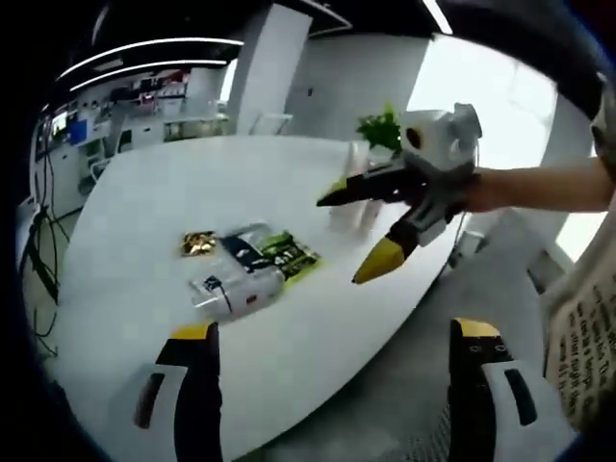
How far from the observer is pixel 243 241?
32.8 cm

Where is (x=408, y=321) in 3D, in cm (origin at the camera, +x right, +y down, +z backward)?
(12.3, 13.0, -27.4)

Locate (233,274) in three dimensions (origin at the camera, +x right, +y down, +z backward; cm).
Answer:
(-13.6, 5.5, -26.7)

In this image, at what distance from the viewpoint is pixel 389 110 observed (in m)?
0.99

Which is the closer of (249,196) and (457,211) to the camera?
(457,211)

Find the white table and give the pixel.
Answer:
(144, 192)

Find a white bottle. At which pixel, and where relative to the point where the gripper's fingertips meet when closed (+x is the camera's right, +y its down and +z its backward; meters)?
[234, 289], offset (-0.109, 0.013, -0.095)

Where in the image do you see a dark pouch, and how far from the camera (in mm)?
[248,254], 305 mm

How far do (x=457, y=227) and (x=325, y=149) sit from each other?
33.39 inches

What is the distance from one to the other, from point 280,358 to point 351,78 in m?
3.26

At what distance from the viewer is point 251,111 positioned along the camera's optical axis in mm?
2264

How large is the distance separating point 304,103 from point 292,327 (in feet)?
11.51

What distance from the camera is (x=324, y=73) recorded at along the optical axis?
245.8 cm

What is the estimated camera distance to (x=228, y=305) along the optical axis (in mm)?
209

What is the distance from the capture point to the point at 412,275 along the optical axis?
0.37 m

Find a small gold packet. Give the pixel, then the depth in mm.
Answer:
[196,243], 291 mm

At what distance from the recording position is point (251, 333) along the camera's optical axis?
0.21 metres

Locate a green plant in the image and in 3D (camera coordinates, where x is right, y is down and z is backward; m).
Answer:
[380,126], at (0.295, -0.616, -0.998)

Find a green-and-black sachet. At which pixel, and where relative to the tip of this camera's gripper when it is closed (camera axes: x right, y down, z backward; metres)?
[292,255], offset (-0.057, -0.019, -0.207)

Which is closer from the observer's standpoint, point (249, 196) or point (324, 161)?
point (249, 196)

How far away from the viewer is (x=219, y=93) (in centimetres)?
362.0

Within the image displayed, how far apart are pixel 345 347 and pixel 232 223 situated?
292 millimetres

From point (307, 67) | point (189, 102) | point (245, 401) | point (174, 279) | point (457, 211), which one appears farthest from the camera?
point (307, 67)
